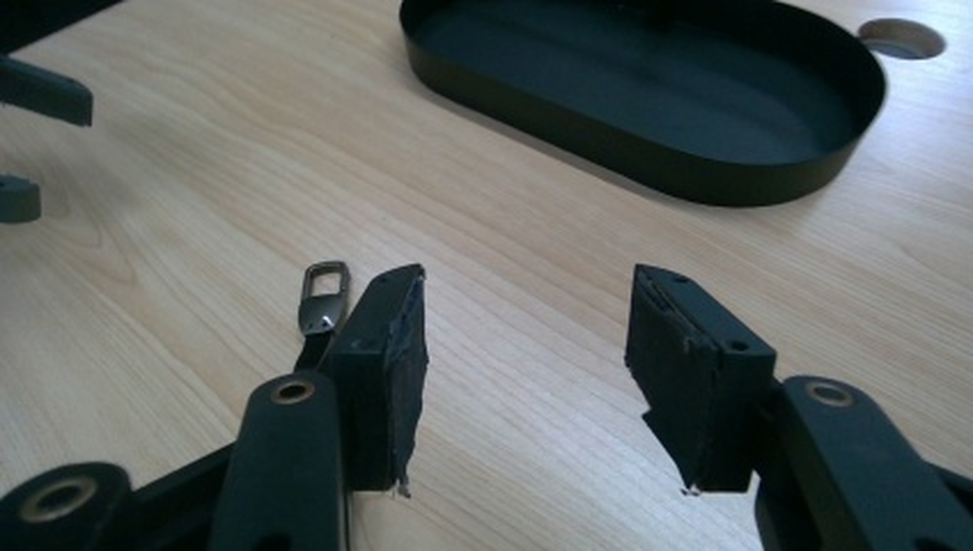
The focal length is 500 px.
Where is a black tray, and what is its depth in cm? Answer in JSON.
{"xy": [733, 173], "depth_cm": 23.6}
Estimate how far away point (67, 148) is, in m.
0.322
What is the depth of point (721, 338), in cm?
7.3
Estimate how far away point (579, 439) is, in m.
0.194
